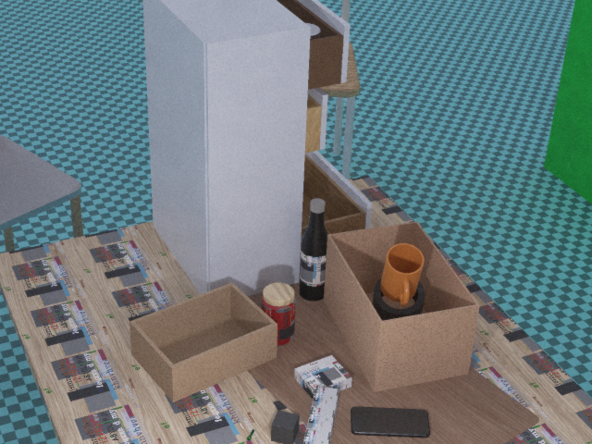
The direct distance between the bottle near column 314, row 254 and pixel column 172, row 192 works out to one foot.
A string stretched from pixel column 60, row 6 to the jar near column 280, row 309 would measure twelve feet.
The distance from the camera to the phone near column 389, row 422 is six feet.
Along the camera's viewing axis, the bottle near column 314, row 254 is seven feet out.
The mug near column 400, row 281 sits seven feet from the camera.
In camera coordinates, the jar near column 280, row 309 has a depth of seven feet.
